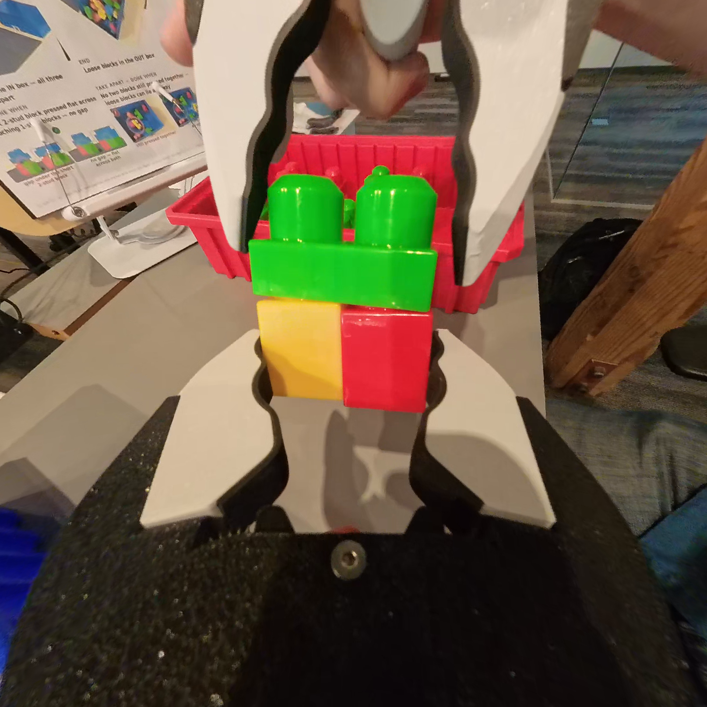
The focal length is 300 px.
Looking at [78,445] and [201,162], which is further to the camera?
[201,162]

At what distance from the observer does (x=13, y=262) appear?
80.72 inches

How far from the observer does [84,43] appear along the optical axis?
1.094 feet

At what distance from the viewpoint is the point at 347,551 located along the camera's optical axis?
5.1 cm

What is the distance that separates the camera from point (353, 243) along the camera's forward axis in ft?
0.329

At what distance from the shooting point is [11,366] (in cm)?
41.1

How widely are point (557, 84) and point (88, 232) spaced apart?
2.711 m

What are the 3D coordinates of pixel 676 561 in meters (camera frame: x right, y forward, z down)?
(0.349, 0.320, 0.224)

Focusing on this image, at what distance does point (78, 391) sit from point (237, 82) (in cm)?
40.3

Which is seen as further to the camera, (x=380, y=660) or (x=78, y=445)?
(x=78, y=445)

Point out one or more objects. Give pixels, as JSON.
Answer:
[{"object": "red bin", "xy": [482, 283]}]

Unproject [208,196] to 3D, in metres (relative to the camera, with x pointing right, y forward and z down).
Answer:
(-0.206, 0.421, -0.223)

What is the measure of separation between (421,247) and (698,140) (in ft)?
12.644

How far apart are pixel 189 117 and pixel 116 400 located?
39.4cm

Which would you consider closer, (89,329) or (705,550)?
(705,550)

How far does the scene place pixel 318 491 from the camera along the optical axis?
0.844ft

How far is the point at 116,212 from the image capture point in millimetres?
2239

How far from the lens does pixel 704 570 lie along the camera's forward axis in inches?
11.94
